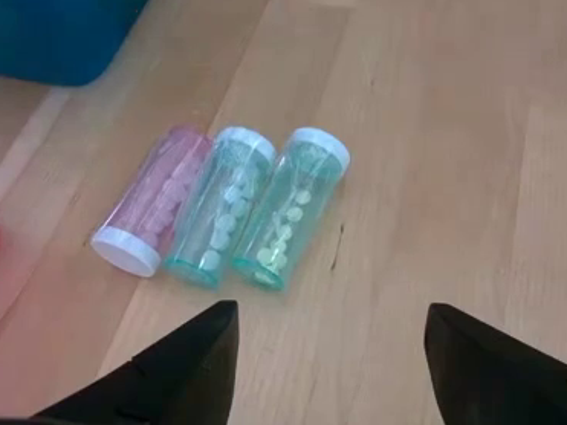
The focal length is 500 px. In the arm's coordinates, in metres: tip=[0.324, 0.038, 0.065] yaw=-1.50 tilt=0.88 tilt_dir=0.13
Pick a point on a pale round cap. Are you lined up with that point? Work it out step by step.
Pale round cap: pixel (123, 248)
Going straight down, the gripper lands at: (333, 408)
Error right in the picture ≈ -0.076 m
Error up in the picture ≈ 0.055 m
Picture right, in the arm's axes = (cos(yaw), sin(yaw)) = (cos(-1.50), sin(-1.50)) = (0.071, -0.997)
Picture up, in the arm's axes = (-sin(yaw), cos(yaw)) = (0.997, 0.071)
Move = error right · picture right + error up · picture up = -0.076 · (0.071, -0.997) + 0.055 · (0.997, 0.071) = (0.049, 0.080) m
Target = tip + move = (0.324, 0.038) + (0.049, 0.080) = (0.373, 0.118) m
Distance to move = √(0.049² + 0.080²) = 0.094 m
Lined up (within 0.02 m)? 0.094 ≥ 0.02, so no
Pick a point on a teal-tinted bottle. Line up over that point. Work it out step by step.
Teal-tinted bottle: pixel (312, 164)
Going straight down, the gripper lands at: (333, 408)
Error right in the picture ≈ -0.005 m
Error up in the picture ≈ 0.090 m
Picture right, in the arm's axes = (cos(yaw), sin(yaw)) = (cos(-1.50), sin(-1.50)) = (0.071, -0.997)
Picture up, in the arm's axes = (-sin(yaw), cos(yaw)) = (0.997, 0.071)
Move = error right · picture right + error up · picture up = -0.005 · (0.071, -0.997) + 0.090 · (0.997, 0.071) = (0.089, 0.011) m
Target = tip + move = (0.324, 0.038) + (0.089, 0.011) = (0.413, 0.049) m
Distance to move = √(0.089² + 0.011²) = 0.090 m
Lined up to begin with (within 0.02 m)? 0.090 ≥ 0.02, so no
